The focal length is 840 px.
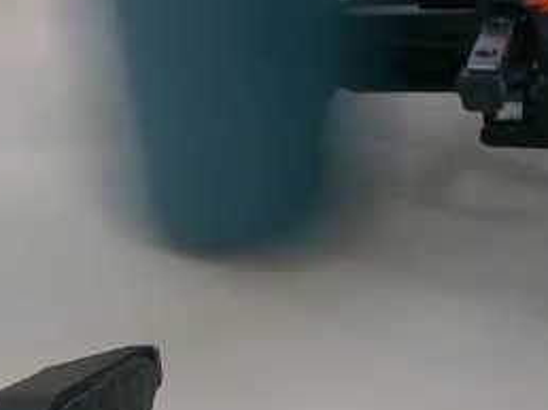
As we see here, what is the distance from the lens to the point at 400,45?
0.264 m

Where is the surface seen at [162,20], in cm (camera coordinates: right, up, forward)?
(-2.5, 4.2, 20.5)

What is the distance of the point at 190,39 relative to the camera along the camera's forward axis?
20.7cm

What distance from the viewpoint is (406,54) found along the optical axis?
0.264 meters

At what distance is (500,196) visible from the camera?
0.267 meters

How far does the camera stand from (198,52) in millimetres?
209

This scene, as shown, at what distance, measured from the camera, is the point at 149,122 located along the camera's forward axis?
21.9 centimetres

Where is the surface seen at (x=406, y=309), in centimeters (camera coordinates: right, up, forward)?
(3.5, -2.8, 21.9)

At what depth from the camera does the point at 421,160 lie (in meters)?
0.285

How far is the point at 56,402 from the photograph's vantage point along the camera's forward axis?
78 mm

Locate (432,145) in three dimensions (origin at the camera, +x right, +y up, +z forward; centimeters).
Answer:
(5.5, 2.1, 29.3)

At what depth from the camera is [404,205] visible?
26.2 cm
